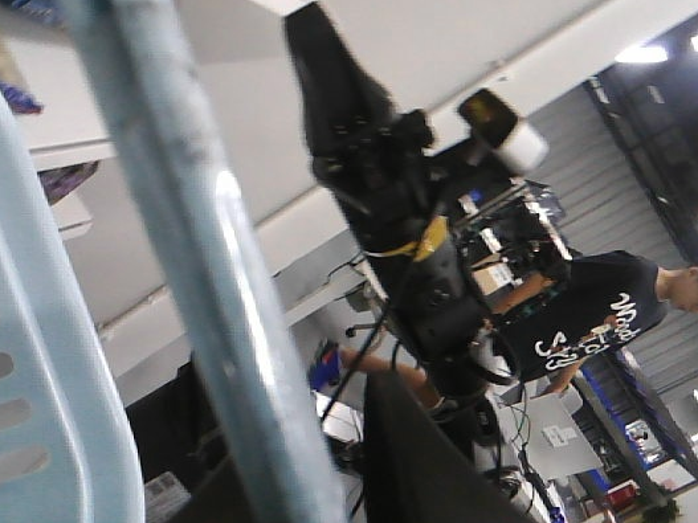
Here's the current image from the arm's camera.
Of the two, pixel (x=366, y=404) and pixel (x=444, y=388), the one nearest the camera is pixel (x=366, y=404).
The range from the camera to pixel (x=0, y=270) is 0.233 metres.
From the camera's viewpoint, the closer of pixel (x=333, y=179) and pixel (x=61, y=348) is pixel (x=61, y=348).
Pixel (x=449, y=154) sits 0.382 metres from the camera.
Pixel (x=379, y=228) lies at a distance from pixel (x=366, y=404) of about 0.290 metres.
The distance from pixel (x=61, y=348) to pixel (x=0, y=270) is 0.036 metres.
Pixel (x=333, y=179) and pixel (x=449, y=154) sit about 0.071 metres from each other.
